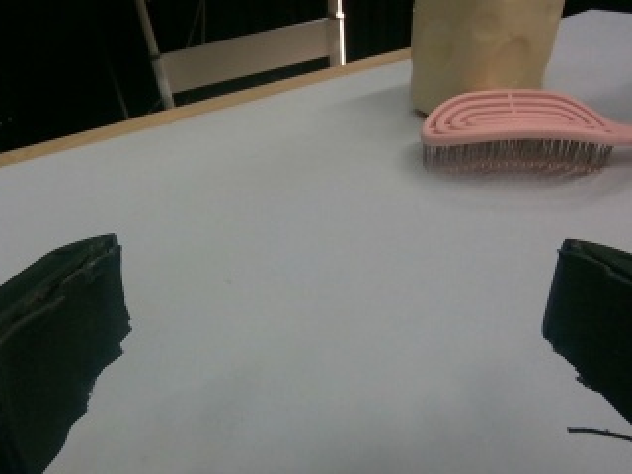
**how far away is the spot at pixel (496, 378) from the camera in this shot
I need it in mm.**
Depth: 171 mm.

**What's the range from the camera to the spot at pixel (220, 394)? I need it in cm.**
It's roughly 17.1 cm from the lens.

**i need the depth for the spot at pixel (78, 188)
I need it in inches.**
Somewhere near 12.3 in.

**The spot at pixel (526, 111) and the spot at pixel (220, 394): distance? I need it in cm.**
Approximately 25.9 cm.

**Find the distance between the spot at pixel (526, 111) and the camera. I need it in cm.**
Looks like 29.0 cm.

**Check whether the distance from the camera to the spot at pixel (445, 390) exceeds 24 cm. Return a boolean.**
False

